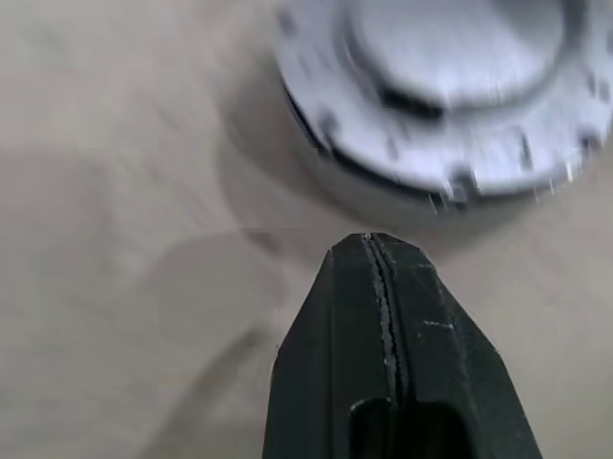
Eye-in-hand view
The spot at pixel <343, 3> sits 12 centimeters from the camera.
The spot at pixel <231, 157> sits 15 centimeters from the camera.
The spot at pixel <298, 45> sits 12 centimeters from the camera.
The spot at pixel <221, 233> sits 14 centimeters from the camera.
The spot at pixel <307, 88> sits 12 centimeters from the camera.
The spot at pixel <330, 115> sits 11 centimeters from the camera.
